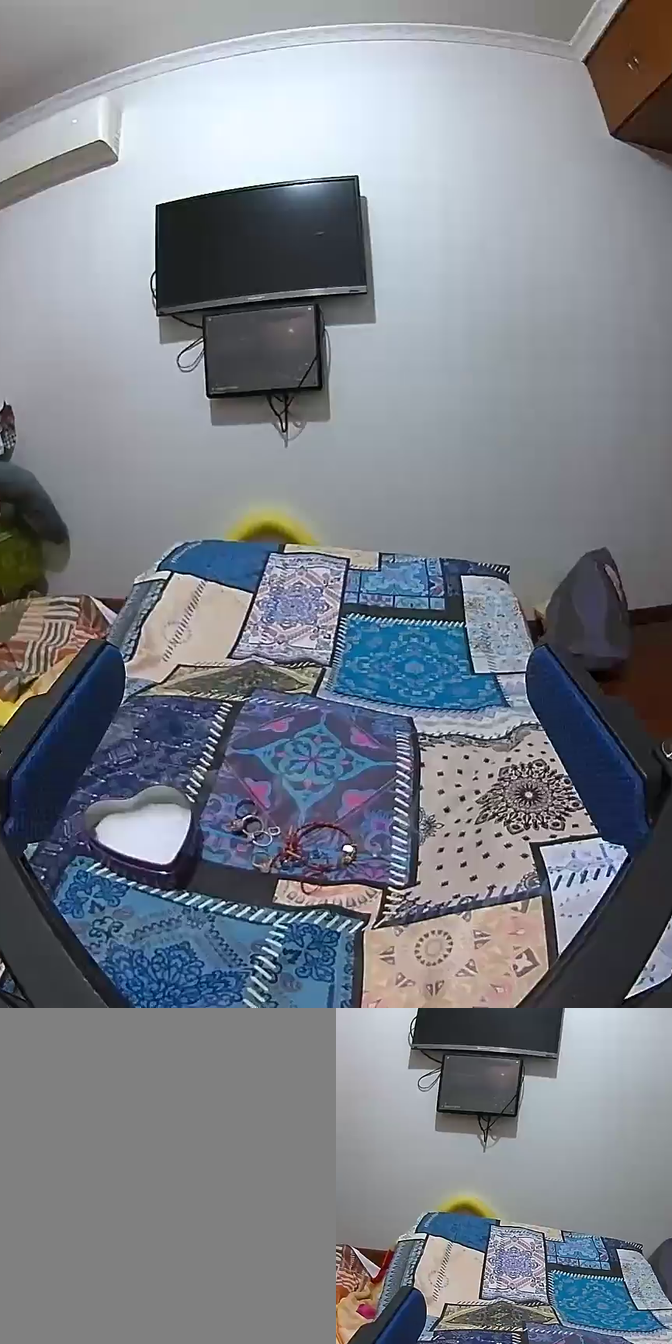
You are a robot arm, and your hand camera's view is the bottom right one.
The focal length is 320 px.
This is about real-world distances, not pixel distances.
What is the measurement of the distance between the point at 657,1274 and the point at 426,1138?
4.661 ft

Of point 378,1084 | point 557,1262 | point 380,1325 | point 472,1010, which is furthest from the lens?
point 378,1084

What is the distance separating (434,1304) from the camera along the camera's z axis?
0.648 meters

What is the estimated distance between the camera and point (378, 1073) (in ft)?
5.023

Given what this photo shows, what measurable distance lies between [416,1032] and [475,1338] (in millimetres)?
1437

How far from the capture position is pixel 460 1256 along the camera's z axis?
2.706ft

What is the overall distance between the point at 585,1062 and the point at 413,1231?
120.9cm

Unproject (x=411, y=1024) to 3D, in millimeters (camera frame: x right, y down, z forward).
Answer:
(-516, -796, 1493)

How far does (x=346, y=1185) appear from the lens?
1619 millimetres

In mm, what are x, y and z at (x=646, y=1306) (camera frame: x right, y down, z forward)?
(365, 341, 717)

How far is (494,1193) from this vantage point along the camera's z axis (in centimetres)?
164.7

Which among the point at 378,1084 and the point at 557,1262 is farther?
the point at 378,1084

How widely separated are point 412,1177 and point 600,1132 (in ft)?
3.328

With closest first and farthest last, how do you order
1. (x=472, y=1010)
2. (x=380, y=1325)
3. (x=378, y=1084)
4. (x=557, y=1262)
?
(x=380, y=1325), (x=557, y=1262), (x=472, y=1010), (x=378, y=1084)

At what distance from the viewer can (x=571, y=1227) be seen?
1.683m

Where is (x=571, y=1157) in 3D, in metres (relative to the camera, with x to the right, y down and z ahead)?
(0.346, -0.100, 1.618)

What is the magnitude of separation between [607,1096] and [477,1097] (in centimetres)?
66.6

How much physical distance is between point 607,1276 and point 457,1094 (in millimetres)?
1073

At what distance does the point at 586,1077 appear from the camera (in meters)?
1.548

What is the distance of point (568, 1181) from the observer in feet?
5.381

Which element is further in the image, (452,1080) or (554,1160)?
(554,1160)

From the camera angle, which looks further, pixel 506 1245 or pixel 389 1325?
pixel 506 1245

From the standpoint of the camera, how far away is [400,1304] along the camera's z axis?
0.105m
